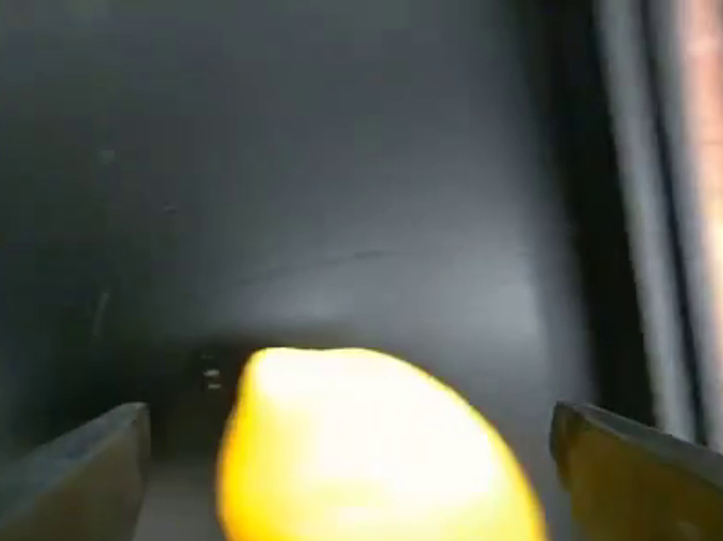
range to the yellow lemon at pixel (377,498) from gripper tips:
17 millimeters.
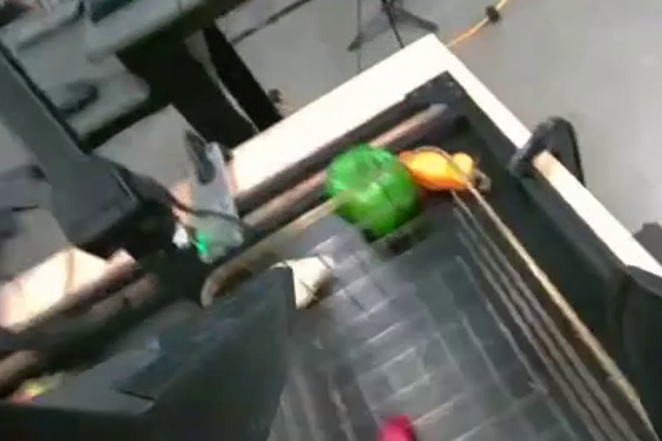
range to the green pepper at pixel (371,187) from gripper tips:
398 millimeters.
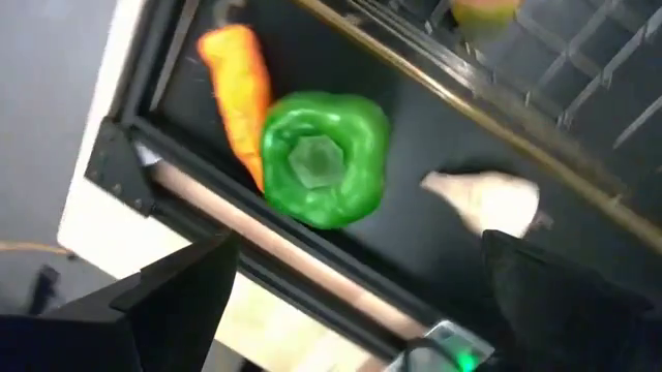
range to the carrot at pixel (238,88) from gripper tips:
142 millimeters.
